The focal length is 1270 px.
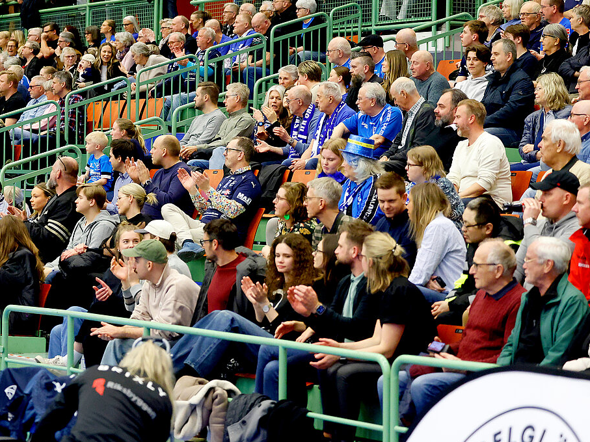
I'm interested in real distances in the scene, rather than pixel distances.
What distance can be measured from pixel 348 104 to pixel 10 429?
17.3 feet

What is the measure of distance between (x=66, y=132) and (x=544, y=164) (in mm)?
6929

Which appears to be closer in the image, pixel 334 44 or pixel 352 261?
pixel 352 261

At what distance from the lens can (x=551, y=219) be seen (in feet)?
25.2

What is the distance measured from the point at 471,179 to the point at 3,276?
138 inches

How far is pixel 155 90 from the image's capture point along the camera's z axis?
1520cm

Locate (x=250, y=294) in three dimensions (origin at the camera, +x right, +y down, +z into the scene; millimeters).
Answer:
(-278, 455, 7860)

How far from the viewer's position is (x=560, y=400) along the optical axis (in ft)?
7.96

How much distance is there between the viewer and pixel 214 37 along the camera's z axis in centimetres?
1442

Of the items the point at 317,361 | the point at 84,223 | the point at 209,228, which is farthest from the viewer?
the point at 84,223

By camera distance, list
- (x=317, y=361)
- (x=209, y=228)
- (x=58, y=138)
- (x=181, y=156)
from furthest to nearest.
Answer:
(x=58, y=138), (x=181, y=156), (x=209, y=228), (x=317, y=361)

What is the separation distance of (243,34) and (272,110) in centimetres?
274

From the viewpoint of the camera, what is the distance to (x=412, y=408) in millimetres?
6420

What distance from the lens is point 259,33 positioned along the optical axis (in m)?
14.2

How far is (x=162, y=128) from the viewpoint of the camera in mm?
13896

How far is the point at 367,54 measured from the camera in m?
11.6

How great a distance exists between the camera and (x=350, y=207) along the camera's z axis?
31.5ft

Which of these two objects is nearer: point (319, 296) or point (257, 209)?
point (319, 296)

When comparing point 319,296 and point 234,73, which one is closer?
point 319,296

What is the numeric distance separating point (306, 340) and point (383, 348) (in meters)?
0.65

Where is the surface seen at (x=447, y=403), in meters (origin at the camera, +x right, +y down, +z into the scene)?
(0.31, 0.37, 2.65)

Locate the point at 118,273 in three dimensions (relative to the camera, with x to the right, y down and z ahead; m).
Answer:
(-1.18, 0.36, 8.48)

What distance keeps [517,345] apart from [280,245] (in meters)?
1.96
